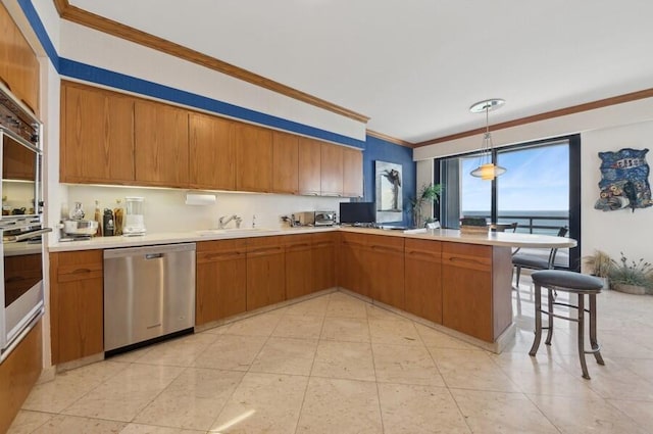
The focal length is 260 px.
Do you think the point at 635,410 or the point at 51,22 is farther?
the point at 51,22

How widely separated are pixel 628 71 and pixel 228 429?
17.2ft

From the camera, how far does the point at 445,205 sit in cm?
612

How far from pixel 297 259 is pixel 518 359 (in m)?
2.36

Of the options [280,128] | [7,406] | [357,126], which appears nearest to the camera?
[7,406]

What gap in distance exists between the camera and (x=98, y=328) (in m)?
2.03

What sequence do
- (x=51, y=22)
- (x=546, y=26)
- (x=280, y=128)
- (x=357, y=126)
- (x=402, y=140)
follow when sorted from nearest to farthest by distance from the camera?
1. (x=51, y=22)
2. (x=546, y=26)
3. (x=280, y=128)
4. (x=357, y=126)
5. (x=402, y=140)

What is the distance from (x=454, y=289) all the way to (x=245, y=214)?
8.59 ft

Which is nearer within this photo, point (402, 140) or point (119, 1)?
point (119, 1)

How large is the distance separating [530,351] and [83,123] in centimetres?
420

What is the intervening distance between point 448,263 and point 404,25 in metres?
2.20

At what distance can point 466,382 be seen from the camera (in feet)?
5.86

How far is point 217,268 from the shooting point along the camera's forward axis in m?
2.66

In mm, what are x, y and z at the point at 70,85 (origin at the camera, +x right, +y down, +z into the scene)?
(-2117, -1090, 2158)

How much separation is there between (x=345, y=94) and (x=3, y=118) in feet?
10.9

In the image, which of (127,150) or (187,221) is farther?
(187,221)

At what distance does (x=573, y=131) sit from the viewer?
4035 mm

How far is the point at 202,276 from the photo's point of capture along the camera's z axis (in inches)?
101

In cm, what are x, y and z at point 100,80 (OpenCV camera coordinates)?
(-197, -119, 227)

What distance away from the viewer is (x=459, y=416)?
1.49 meters

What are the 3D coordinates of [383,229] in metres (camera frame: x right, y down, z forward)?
(0.76, 0.16, 3.48)

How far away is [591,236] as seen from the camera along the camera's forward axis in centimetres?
400

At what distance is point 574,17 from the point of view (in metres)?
2.21
